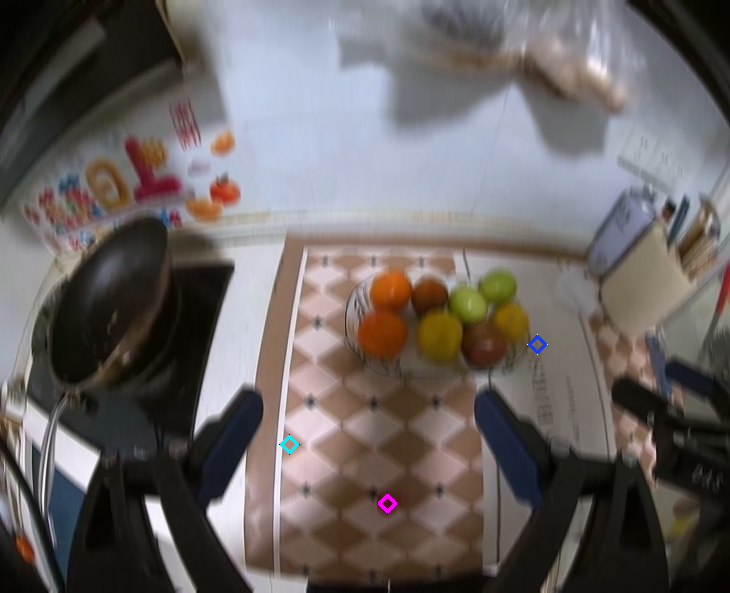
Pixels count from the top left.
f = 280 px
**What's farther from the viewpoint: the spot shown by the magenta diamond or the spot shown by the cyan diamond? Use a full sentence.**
From the camera's viewpoint, the farther of the spot shown by the magenta diamond and the spot shown by the cyan diamond is the spot shown by the cyan diamond.

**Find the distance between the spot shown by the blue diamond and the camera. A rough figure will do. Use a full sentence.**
Relative to the camera, the spot shown by the blue diamond sits at a depth of 0.39 m.

